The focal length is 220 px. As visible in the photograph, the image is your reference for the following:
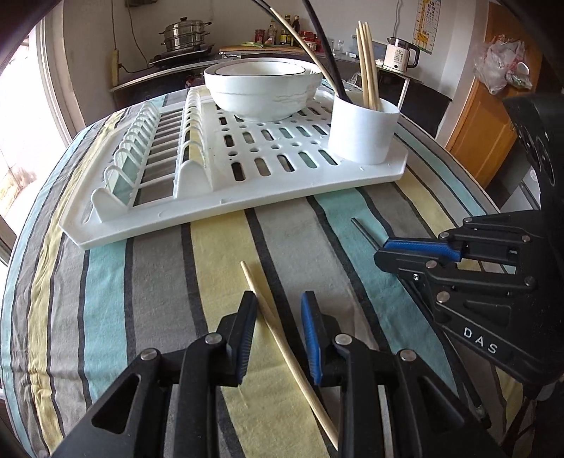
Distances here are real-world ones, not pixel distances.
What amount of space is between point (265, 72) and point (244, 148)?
0.504 ft

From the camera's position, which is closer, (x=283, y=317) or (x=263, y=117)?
(x=283, y=317)

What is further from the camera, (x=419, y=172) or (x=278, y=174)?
(x=419, y=172)

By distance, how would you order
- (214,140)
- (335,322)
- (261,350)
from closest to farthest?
(335,322)
(261,350)
(214,140)

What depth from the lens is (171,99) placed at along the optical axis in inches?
13.14

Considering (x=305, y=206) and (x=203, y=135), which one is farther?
(x=203, y=135)

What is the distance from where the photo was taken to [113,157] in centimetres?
20.8

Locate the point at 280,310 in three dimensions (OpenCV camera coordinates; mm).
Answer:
(1, 41, 126)

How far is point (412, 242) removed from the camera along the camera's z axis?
12.5 cm

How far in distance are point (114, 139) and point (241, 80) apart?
9.20 inches

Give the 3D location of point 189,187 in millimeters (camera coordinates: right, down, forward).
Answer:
(-69, -43, 155)

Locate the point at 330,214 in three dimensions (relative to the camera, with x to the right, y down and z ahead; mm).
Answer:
(42, -23, 169)

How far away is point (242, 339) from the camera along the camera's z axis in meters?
0.081

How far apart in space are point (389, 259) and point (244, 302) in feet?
0.318

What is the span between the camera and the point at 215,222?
160 mm

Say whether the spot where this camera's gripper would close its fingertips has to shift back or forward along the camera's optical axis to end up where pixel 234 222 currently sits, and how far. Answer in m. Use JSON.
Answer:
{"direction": "forward", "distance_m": 0.030}

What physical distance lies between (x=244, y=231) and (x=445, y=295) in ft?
0.440

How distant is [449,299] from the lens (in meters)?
0.074

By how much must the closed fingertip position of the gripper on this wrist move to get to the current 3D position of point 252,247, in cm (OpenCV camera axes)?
(-1.8, -3.1, 1.9)

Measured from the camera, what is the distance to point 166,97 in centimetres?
34.5

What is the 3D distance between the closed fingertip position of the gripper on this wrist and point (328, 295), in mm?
31

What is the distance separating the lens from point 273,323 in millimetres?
120

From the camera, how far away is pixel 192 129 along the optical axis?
0.179 m

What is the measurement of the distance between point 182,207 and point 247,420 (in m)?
0.151

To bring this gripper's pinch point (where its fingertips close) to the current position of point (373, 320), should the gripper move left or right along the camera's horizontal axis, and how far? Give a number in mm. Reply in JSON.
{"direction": "right", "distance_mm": 61}

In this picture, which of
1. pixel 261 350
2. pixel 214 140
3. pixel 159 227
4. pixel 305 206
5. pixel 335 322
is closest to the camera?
pixel 335 322

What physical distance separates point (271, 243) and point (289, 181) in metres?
0.057
